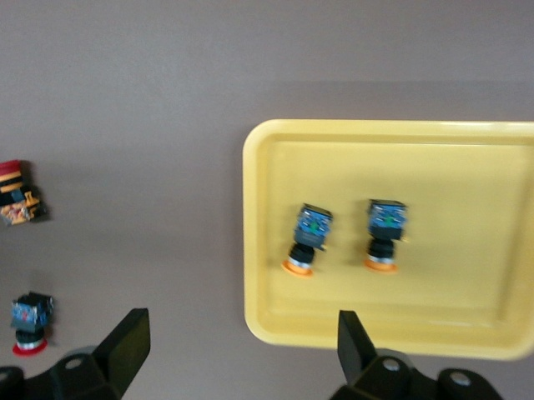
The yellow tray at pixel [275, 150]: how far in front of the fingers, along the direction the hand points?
21.2 centimeters.
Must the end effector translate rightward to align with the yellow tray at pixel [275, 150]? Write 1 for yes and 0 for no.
1
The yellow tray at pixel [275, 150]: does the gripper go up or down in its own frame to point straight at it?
Up.
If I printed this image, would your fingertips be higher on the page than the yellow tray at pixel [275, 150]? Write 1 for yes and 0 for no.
0.
